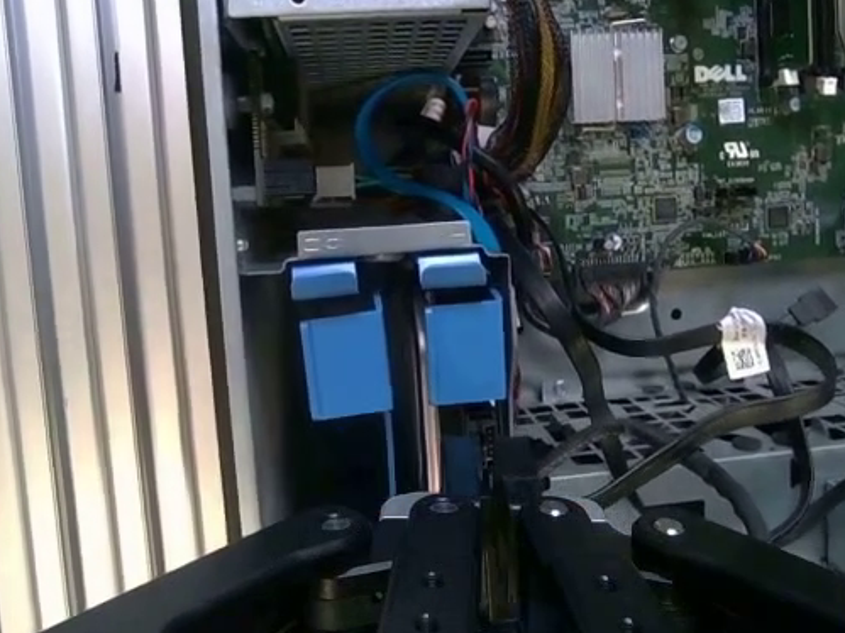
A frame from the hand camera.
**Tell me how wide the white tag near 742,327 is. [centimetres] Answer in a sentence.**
The physical width of the white tag near 742,327 comes out to 1.4 cm.

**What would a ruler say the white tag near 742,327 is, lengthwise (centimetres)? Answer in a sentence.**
The span of the white tag near 742,327 along its longest direction is 2.3 cm.

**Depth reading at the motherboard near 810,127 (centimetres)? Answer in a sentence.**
From the lens, the motherboard near 810,127 is about 32.3 cm away.

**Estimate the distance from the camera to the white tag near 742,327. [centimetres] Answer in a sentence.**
The camera is separated from the white tag near 742,327 by 22.1 cm.

